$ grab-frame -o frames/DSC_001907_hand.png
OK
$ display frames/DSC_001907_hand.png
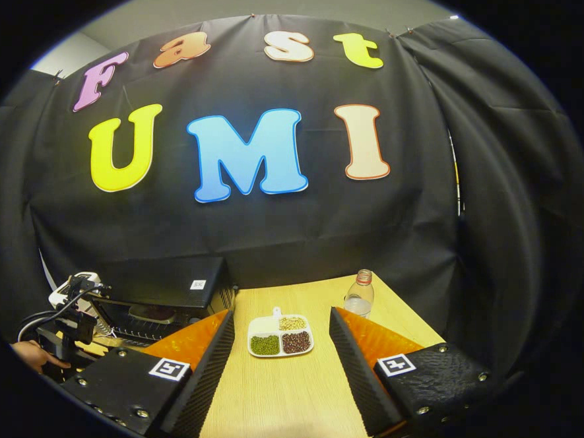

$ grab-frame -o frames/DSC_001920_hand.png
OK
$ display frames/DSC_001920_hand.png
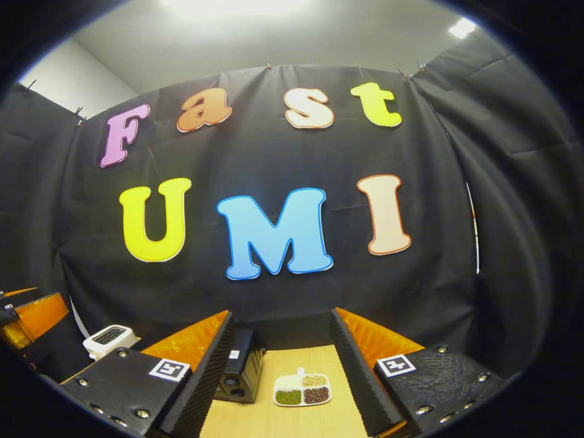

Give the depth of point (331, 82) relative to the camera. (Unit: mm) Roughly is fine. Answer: 693 mm.
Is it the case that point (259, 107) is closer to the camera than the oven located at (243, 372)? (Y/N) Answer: N.
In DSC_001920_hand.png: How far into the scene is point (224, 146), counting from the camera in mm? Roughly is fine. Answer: 636 mm.
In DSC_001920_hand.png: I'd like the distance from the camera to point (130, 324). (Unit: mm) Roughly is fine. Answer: 527 mm.
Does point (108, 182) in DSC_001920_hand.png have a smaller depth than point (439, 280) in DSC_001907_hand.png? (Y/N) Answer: Y.
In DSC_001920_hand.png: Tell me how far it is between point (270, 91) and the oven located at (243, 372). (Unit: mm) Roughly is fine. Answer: 1004 mm.
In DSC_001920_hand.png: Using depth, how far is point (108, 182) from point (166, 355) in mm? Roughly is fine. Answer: 866 mm.
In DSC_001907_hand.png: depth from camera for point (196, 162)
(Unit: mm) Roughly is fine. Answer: 537 mm.
